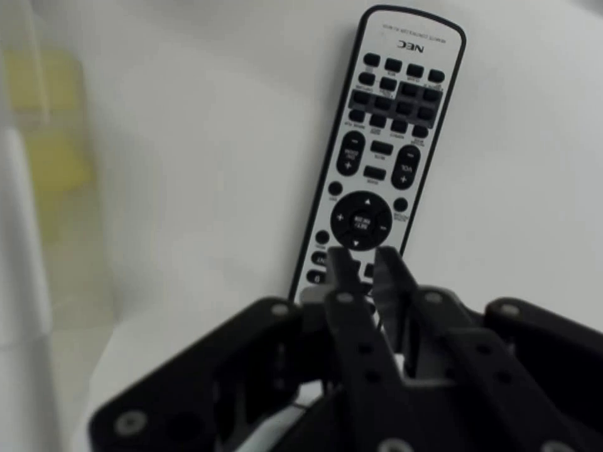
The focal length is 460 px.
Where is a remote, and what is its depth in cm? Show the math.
Position in the image: (374, 157)
Opposite edges: (329, 147), (426, 172)
Size in the image = √((426 − 329)² + (172 − 147)²) = 100 px
True size ≈ 5.1 cm
Distance = focal length × true size ÷ size in the image = 460 × 5.1 ÷ 100 = 23.5 cm
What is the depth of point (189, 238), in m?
0.255
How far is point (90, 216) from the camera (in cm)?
25.1
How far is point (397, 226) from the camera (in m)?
0.234
